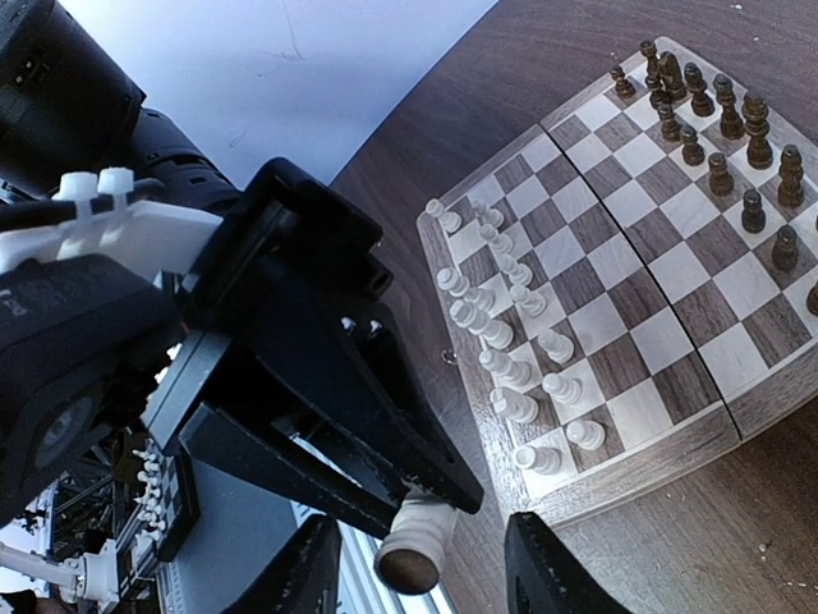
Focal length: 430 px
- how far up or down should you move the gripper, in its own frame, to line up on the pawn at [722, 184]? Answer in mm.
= 69 up
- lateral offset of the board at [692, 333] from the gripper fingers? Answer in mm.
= 147 right
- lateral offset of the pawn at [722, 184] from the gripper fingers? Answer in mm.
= 180 right
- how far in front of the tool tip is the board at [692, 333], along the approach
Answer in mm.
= 116
